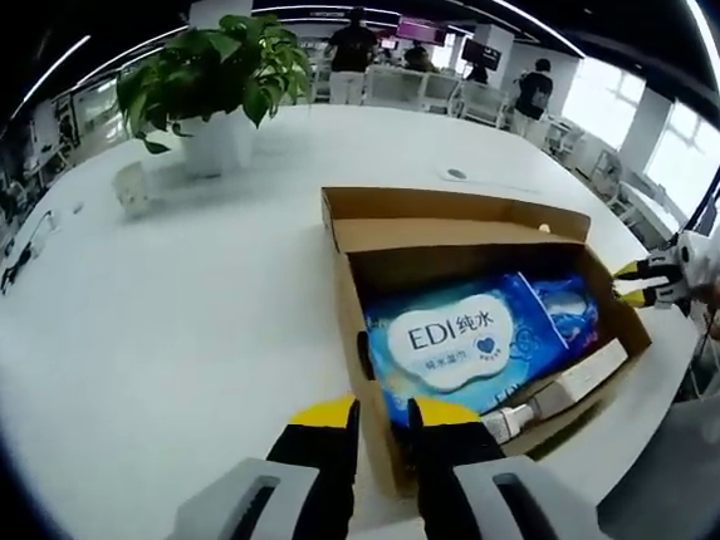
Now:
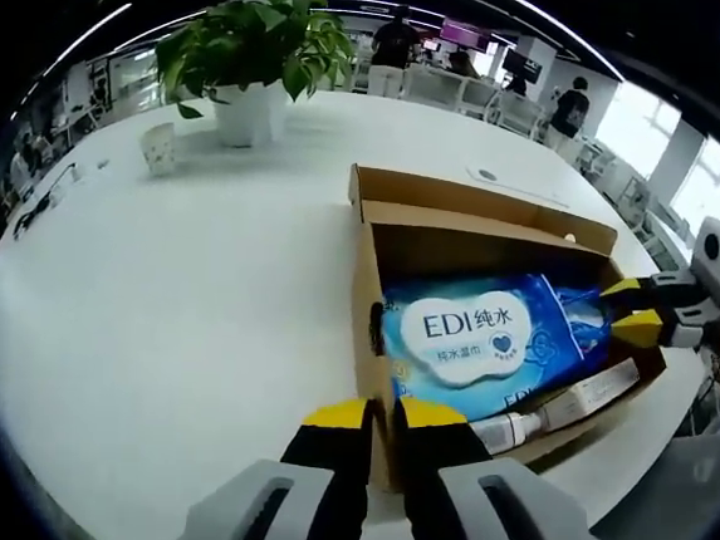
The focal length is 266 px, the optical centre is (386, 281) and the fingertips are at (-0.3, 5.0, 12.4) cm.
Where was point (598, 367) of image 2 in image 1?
[583, 353]
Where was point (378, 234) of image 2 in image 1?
[354, 259]
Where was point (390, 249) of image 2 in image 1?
[367, 269]
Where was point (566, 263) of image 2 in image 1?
[541, 257]
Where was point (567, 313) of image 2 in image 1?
[547, 306]
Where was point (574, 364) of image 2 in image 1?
[559, 354]
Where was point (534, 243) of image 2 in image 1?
[508, 244]
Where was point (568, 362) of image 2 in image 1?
[553, 353]
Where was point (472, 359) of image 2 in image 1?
[459, 363]
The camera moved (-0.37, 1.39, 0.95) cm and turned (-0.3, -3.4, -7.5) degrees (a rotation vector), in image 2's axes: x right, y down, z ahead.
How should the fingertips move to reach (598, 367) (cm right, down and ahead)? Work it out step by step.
Same point in image 1: (583, 353)
Lens distortion: significant, but it mostly cancels in the depth
With the camera's turn undone = (583, 353) rotated by (0.3, 3.4, 7.5) degrees = (596, 382)
Disparity in y = 382 - 367 = 15 px
Pixels from centre = 382 - 281 = 101 px
Depth = (focal length * move down - pixels from centre * move ahead) / disparity = (266 * 1.39 - 101 * 0.95) / 15 = (369.74 - 95.95) / 15 = 273.79 / 15 = 18.3 cm
Right of the camera ≈ 20.3 cm
Down from the camera ≈ 8.2 cm
Offset = (right, down, depth) - fingertips = (20.3, 8.2, 18.3) - (-0.3, 5.0, 12.4) = (20.6, 3.2, 5.9) cm
Would the fingertips close on that exact spot? no
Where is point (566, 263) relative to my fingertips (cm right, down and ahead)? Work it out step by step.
Same point in image 1: (541, 257)
Lens distortion: too large to triangulate
Depth by eye ≈ 22.5 cm
Right of the camera ≈ 18.3 cm
Down from the camera ≈ -1.9 cm
Offset = (right, down, depth) - fingertips = (18.3, -1.9, 22.5) - (-0.3, 5.0, 12.4) = (18.6, -6.9, 10.1) cm
Would the fingertips close on that exact spot? no
